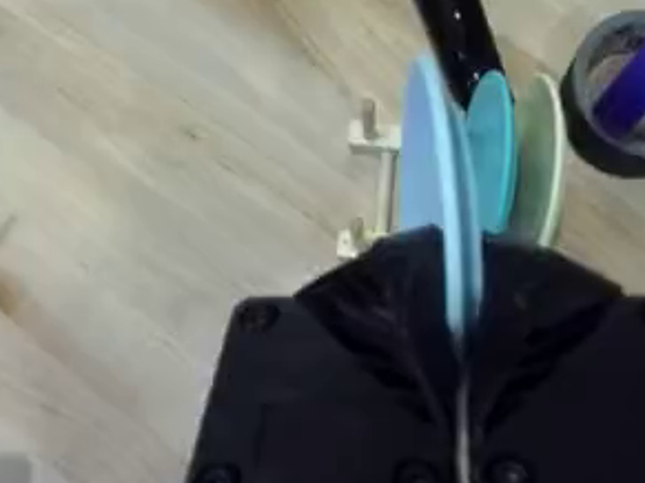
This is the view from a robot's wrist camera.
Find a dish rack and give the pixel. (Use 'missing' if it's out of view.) (377, 151)
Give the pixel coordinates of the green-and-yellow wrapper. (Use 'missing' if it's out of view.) missing
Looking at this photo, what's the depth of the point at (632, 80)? 38.6 cm
